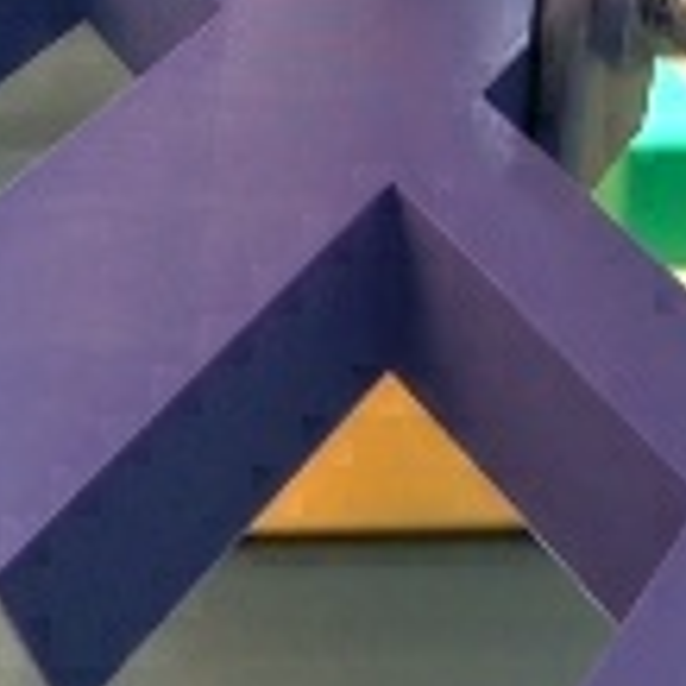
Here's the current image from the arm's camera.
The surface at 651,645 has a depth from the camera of 0.086 m.
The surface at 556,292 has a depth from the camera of 0.101 m.
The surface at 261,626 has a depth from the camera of 0.249 m.
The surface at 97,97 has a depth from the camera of 0.542 m.
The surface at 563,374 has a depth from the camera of 0.099 m.
